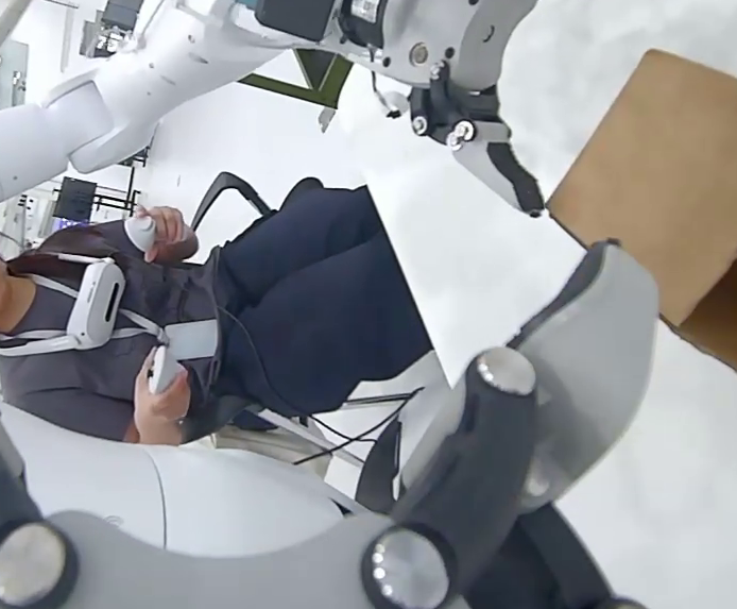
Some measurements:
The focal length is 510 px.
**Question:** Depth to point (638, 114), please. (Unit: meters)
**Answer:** 0.224 meters

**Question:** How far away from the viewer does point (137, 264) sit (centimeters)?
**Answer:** 91.0 centimeters

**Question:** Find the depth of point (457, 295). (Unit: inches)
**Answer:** 17.4 inches

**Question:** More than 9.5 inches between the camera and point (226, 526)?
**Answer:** Yes

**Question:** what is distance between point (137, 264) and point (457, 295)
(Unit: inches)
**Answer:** 27.4 inches

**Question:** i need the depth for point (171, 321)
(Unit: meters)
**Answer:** 0.932 meters

